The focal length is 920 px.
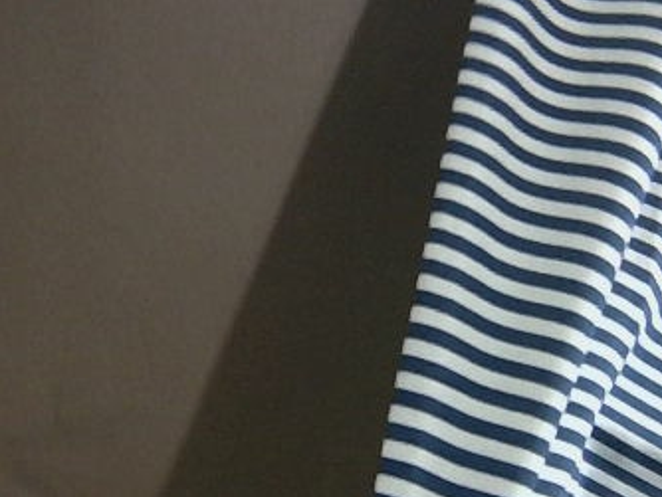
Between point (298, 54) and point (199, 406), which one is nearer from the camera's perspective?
point (199, 406)

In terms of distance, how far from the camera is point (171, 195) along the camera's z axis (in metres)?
0.219

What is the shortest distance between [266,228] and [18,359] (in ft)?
0.212

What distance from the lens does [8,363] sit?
20.0 cm

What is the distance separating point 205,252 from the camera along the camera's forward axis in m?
0.216

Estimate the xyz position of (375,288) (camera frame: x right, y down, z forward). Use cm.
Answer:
(1.1, 1.0, 22.3)

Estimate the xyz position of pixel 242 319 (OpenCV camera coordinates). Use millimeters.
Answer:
(-21, 17, 214)

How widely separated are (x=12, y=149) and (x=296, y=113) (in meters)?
0.068

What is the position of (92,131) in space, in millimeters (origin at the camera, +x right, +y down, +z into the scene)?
(-57, -28, 218)

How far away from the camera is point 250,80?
0.753 ft

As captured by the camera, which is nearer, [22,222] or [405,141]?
[22,222]

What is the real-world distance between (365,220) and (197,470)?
0.236 feet

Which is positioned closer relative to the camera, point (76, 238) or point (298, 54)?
point (76, 238)

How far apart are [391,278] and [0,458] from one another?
0.099 m

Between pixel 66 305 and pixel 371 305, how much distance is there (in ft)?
0.235

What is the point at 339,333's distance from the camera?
8.60 inches

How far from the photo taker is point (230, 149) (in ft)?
0.737

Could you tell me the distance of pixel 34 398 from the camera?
20.0 cm

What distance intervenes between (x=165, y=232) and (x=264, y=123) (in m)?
0.037

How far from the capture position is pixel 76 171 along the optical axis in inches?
8.47

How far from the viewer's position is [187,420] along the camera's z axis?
0.677 ft
